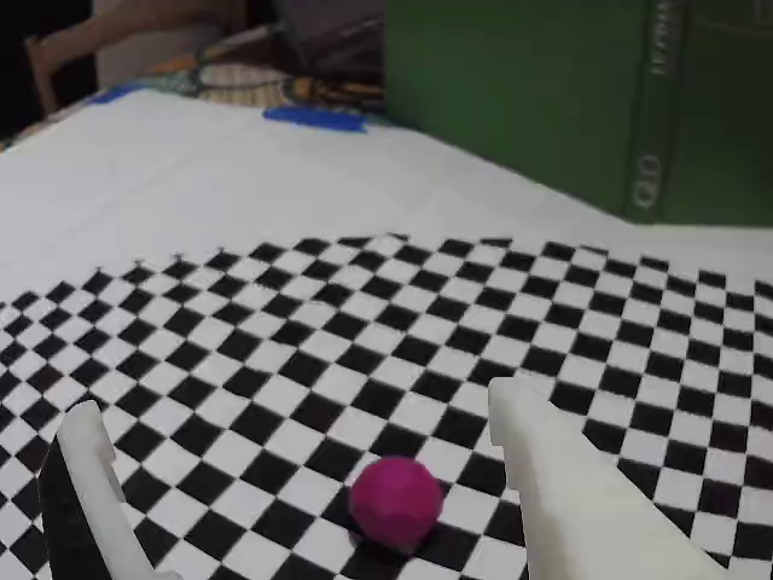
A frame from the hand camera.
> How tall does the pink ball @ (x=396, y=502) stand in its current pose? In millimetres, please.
31 mm
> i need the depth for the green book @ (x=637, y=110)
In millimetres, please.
398 mm
